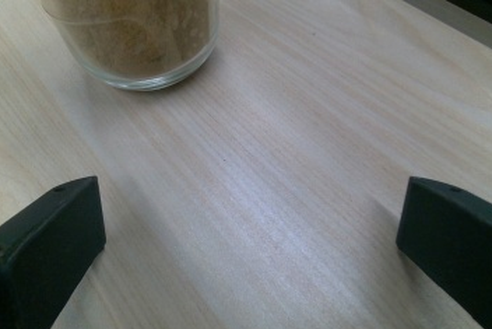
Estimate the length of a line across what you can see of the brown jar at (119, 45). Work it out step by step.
Physical size: about 7.7 cm
Opposite edges: (67, 45), (215, 45)
Size in the image = 215 - 67 = 148 px
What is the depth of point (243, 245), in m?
0.132
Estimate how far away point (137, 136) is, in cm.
16.1
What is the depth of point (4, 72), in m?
0.185
